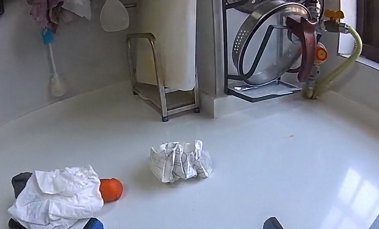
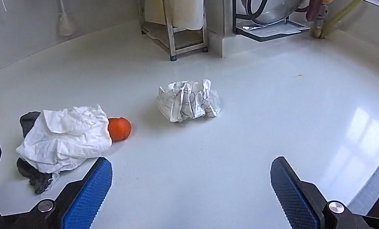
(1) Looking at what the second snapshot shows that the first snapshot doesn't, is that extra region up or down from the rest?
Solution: down
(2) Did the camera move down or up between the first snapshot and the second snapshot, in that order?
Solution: down
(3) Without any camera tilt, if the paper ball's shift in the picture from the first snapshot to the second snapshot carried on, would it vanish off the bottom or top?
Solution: top
